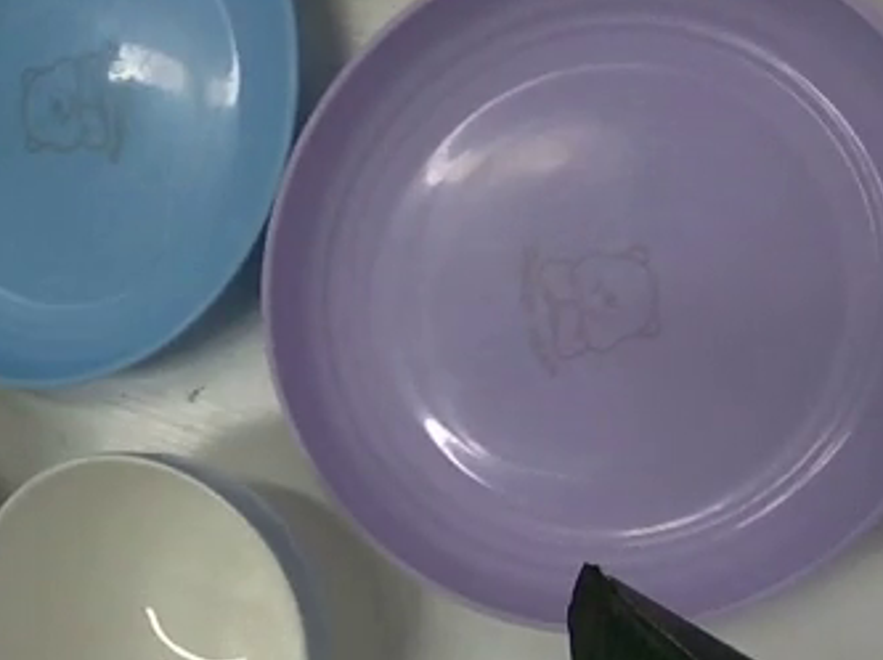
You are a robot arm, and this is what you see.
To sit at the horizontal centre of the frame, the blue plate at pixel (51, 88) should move right.
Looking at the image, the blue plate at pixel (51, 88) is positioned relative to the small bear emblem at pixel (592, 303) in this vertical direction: up.
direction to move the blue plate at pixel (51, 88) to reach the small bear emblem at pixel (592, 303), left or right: right
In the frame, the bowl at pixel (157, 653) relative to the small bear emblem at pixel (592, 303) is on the left.
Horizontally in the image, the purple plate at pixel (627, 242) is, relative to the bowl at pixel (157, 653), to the right.
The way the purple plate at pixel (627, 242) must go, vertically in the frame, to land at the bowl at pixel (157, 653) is down.
